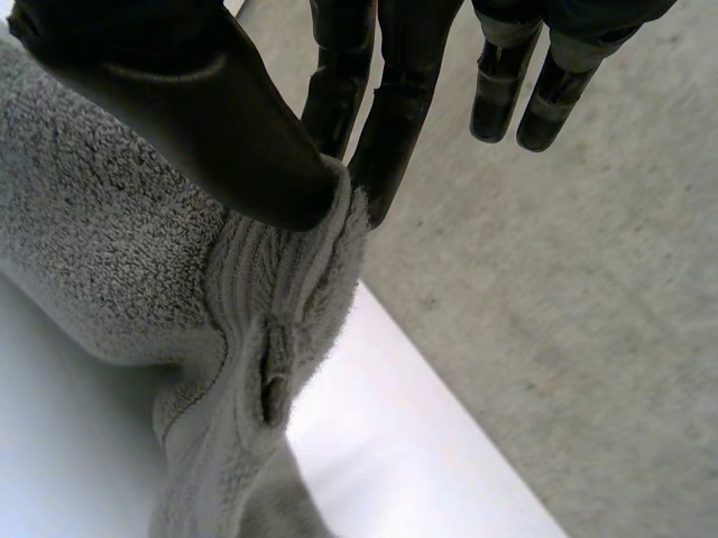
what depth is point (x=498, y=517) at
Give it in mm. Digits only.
552

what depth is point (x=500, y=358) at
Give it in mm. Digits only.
692

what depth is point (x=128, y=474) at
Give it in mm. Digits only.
295

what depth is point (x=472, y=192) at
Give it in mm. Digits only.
719

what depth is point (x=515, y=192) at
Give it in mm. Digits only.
685

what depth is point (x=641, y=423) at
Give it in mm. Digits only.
592

